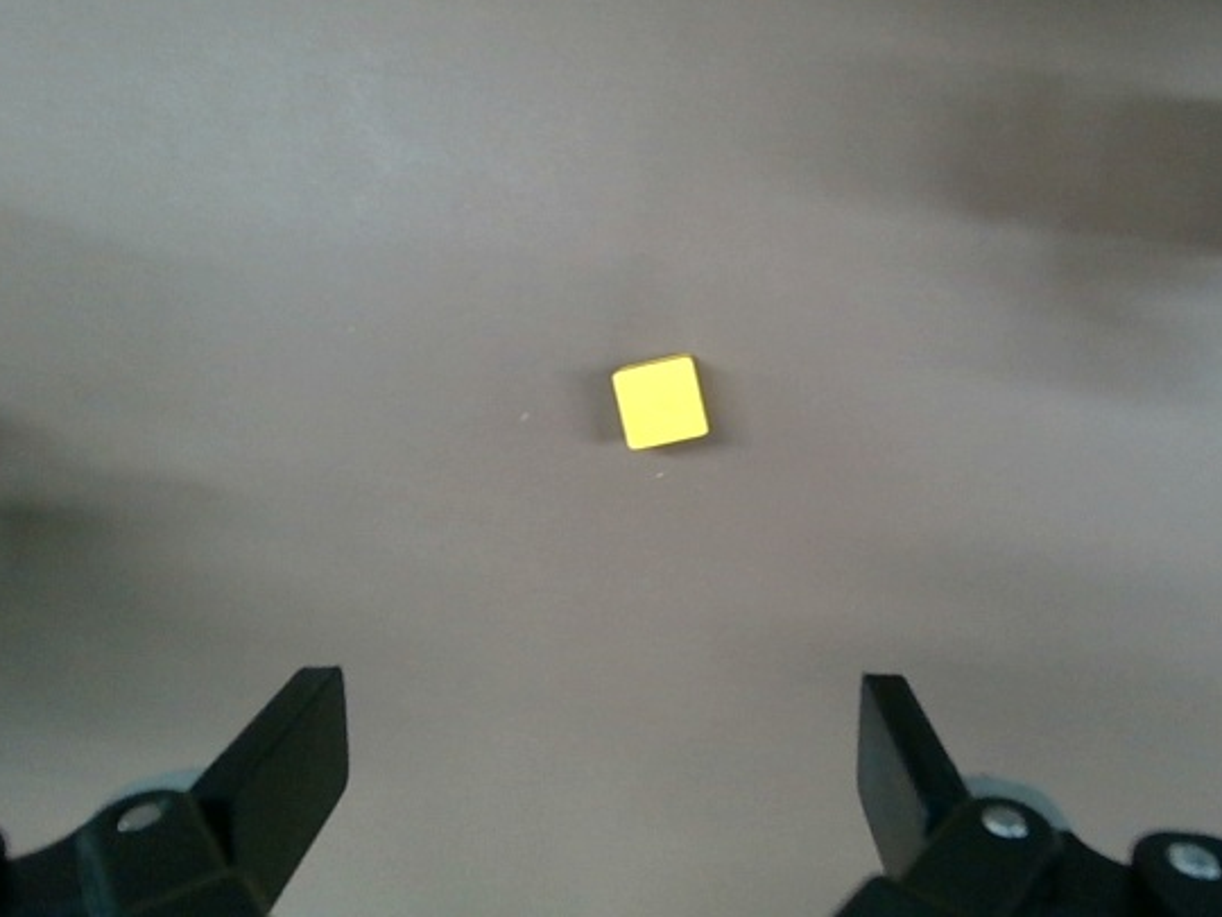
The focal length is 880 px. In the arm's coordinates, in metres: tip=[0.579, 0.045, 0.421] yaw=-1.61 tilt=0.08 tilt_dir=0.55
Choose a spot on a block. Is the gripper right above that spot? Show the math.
Block: at (659, 397)
Going straight down, the gripper lands at: (671, 440)
Error right in the image ≈ -0.007 m
Error up in the image ≈ 0.027 m
Image right, in the arm's axes = (cos(yaw), sin(yaw)) = (cos(-1.61), sin(-1.61)) = (-0.039, -0.999)
Image up, in the arm's axes = (-sin(yaw), cos(yaw)) = (0.999, -0.039)
Move = error right × image right + error up × image up = -0.007 × (-0.039, -0.999) + 0.027 × (0.999, -0.039) = (0.027, 0.006) m
New position = tip + move = (0.579, 0.045) + (0.027, 0.006) = (0.606, 0.051) m
Length of the move = √(0.027² + 0.006²) = 0.028 m
Lined up (within 0.02 m)? 0.028 ≥ 0.02, so no
